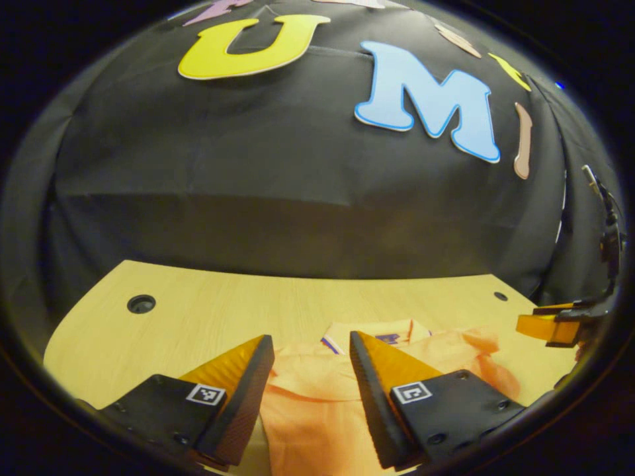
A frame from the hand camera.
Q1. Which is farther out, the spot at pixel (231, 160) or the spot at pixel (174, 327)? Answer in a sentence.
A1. That's the spot at pixel (231, 160).

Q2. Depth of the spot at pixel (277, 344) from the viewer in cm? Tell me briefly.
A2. Around 26.1 centimetres.

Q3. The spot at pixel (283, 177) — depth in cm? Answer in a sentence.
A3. Its depth is about 35.7 centimetres.

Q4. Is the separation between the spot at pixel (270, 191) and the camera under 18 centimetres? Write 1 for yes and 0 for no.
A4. 0

